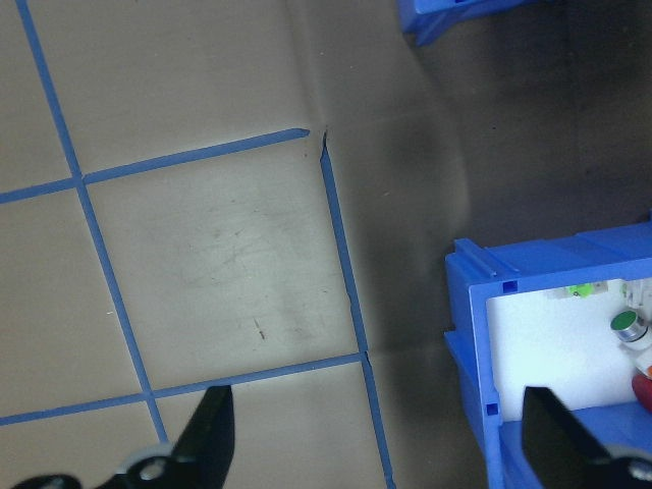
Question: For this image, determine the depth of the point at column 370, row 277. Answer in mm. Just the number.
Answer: 476

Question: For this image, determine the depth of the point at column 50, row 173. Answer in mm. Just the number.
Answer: 458

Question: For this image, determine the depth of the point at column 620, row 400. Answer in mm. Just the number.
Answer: 470

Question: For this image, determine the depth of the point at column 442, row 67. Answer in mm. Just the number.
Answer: 428

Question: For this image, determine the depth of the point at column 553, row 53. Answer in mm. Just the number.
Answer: 423

